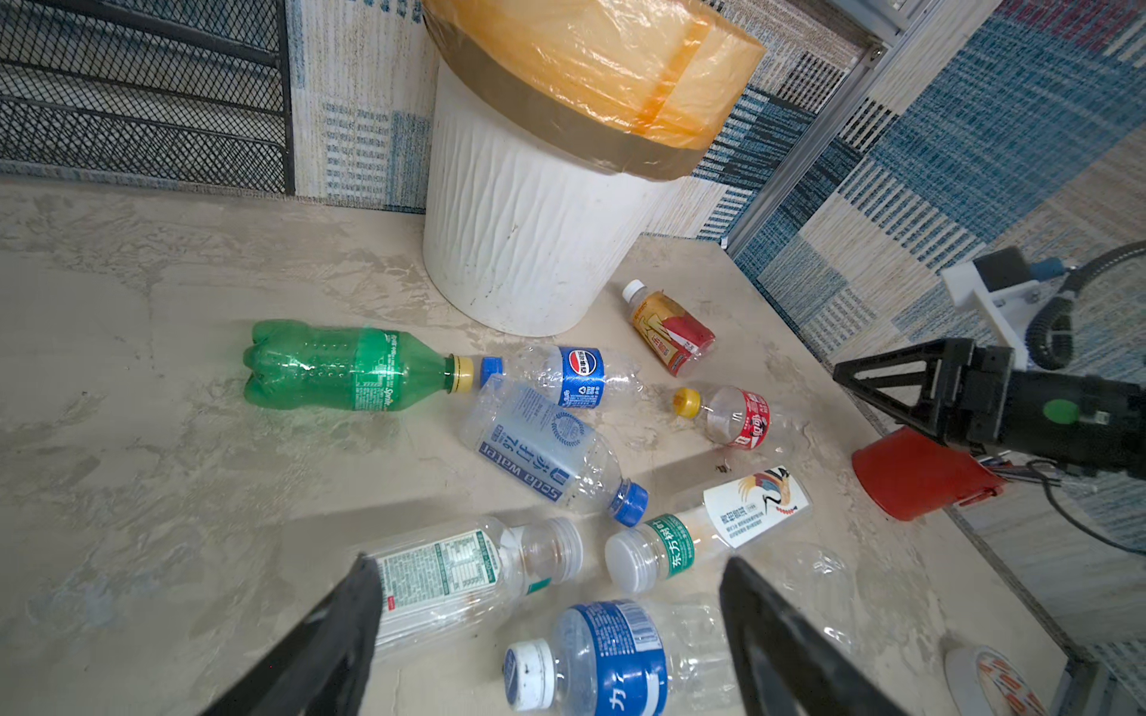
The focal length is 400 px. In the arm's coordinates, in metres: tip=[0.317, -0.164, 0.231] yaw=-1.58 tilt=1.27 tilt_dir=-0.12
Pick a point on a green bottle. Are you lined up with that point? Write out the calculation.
Green bottle: pixel (352, 369)
Where the gripper would land if lowered vertically: (414, 696)
Error right in the picture ≈ -0.091 m
Error up in the picture ≈ 0.165 m
Picture right, in the arm's axes = (cos(yaw), sin(yaw)) = (cos(-1.58), sin(-1.58)) = (-0.009, -1.000)
Picture up, in the arm's axes = (-sin(yaw), cos(yaw)) = (1.000, -0.009)
Move = error right · picture right + error up · picture up = -0.091 · (-0.009, -1.000) + 0.165 · (1.000, -0.009) = (0.166, 0.090) m
New position = tip + move = (0.317, -0.164) + (0.166, 0.090) = (0.483, -0.074) m
Length of the move = √(0.166² + 0.090²) = 0.189 m
Lined up (within 0.02 m)? 0.189 ≥ 0.02, so no
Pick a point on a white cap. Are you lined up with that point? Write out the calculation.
White cap: pixel (527, 669)
Where the gripper would land if lowered vertically: (414, 696)
Error right in the picture ≈ 0.054 m
Error up in the picture ≈ 0.008 m
Picture right, in the arm's axes = (cos(yaw), sin(yaw)) = (cos(-1.58), sin(-1.58)) = (-0.009, -1.000)
Picture up, in the arm's axes = (-sin(yaw), cos(yaw)) = (1.000, -0.009)
Move = error right · picture right + error up · picture up = 0.054 · (-0.009, -1.000) + 0.008 · (1.000, -0.009) = (0.008, -0.054) m
New position = tip + move = (0.317, -0.164) + (0.008, -0.054) = (0.325, -0.218) m
Length of the move = √(0.008² + (-0.054)²) = 0.055 m
Lined up (within 0.02 m)? 0.055 ≥ 0.02, so no
